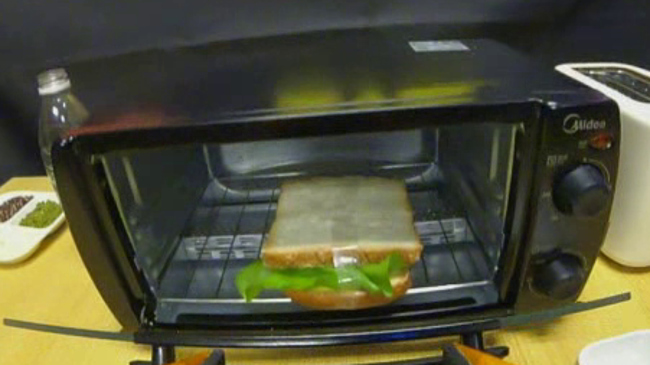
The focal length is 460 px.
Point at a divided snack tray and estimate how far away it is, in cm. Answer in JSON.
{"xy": [9, 241], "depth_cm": 43.9}
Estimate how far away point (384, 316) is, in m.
0.294
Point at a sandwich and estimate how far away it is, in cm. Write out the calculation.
Position in the image: (342, 244)
Endpoints: (264, 243), (420, 243)
Apparent span = 420 - 264 = 156 px
True span: about 9.8 cm
Depth = focal length * true span / apparent span = 460 * 9.8 / 156 = 28.9 cm
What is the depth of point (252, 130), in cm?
23.3
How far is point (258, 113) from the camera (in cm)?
23.7
